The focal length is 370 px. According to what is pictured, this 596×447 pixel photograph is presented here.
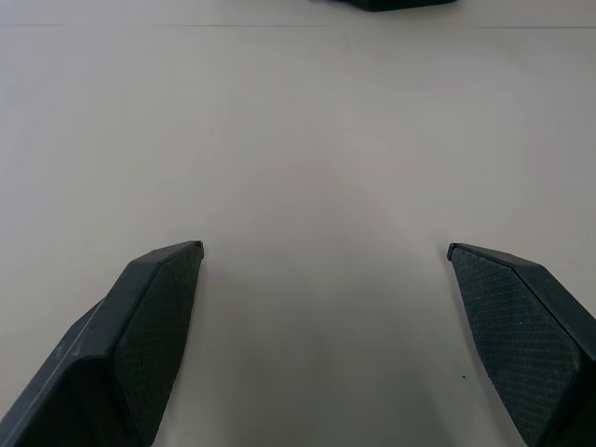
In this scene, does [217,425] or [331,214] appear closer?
[217,425]

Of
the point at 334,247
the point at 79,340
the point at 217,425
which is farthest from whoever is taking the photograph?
the point at 334,247

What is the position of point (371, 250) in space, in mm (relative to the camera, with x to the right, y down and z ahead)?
(22, 7, 110)

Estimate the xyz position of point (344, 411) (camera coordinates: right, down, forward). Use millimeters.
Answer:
(11, 43, 84)

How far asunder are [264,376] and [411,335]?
3.8 cm

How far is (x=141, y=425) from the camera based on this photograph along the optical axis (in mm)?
63

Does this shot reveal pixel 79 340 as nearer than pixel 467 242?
Yes

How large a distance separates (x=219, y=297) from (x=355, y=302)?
3.6cm

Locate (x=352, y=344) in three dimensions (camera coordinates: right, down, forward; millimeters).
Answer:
(14, 30, 92)

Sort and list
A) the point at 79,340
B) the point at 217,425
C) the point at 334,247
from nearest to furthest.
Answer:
1. the point at 79,340
2. the point at 217,425
3. the point at 334,247

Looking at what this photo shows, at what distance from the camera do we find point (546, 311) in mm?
63

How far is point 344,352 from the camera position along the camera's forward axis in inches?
3.61

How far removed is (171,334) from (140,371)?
0.044 feet

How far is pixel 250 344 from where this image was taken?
0.091m

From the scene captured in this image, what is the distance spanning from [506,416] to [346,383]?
0.037 meters

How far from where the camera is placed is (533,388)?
0.064 metres

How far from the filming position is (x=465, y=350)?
9.2cm

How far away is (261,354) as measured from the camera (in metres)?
0.090

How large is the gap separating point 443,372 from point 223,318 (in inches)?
2.22

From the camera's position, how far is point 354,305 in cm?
9.8

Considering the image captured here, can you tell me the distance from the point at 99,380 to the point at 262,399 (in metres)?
0.039

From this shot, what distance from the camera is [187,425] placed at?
3.13 inches

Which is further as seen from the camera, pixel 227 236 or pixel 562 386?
pixel 227 236
